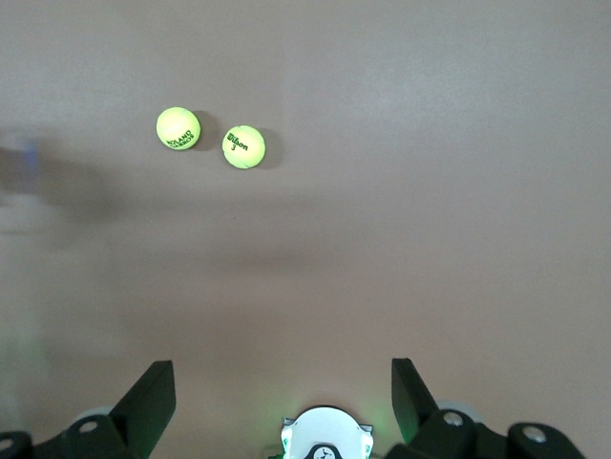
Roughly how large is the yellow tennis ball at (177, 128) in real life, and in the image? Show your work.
True span ~ 6.7 cm
Edges: (157, 128), (200, 128)
Span in pixels = 200 - 157 = 43 px
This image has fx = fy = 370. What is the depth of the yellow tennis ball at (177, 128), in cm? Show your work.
Depth = focal length * true span / span in pixels = 370 * 6.7 / 43 = 57.7 cm
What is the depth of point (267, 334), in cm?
72.7
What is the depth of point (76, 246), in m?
0.715
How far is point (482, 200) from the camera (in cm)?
62.9
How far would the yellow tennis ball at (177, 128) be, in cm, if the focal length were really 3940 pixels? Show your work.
Depth = focal length * true span / span in pixels = 3940 * 6.7 / 43 = 613.9 cm
